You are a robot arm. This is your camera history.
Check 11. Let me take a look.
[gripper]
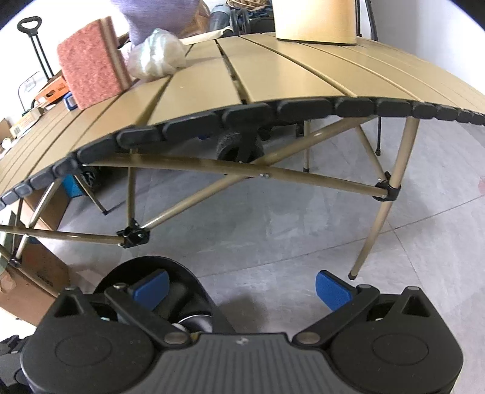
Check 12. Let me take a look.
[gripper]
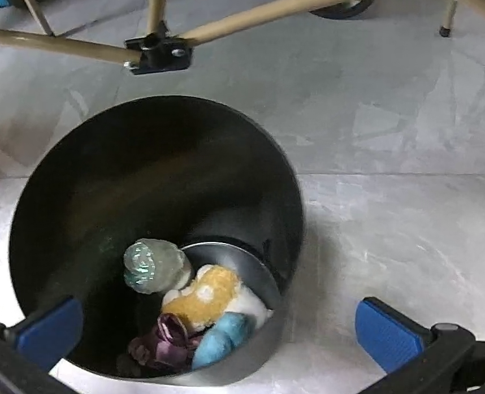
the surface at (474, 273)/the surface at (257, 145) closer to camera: surface at (257, 145)
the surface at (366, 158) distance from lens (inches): 23.6
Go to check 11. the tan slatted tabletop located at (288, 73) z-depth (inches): 5.4
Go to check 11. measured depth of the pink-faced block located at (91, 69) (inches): 6.3
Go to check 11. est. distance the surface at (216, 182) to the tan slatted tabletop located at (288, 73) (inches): 6.0
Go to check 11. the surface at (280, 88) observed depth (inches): 4.6
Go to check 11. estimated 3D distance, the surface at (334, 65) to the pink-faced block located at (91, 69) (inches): 9.6
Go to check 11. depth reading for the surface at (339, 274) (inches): 20.9
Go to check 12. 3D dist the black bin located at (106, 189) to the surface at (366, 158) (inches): 15.1
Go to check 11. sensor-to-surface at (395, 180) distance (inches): 10.7
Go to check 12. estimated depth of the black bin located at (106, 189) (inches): 15.3
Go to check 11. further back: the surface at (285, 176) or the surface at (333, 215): surface at (333, 215)
